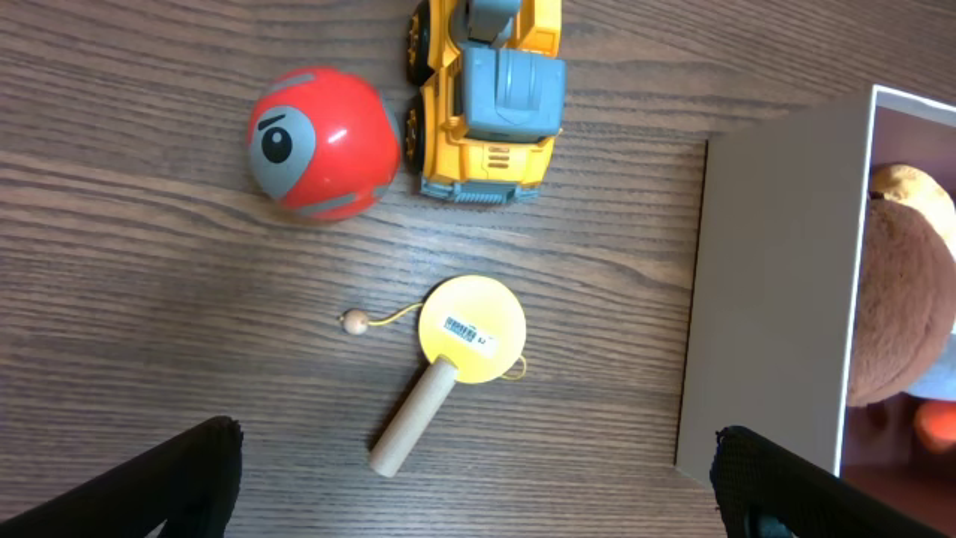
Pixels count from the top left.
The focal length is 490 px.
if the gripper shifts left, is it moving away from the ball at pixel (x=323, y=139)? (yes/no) No.
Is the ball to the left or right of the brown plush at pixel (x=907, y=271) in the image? left
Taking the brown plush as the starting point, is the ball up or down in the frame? up
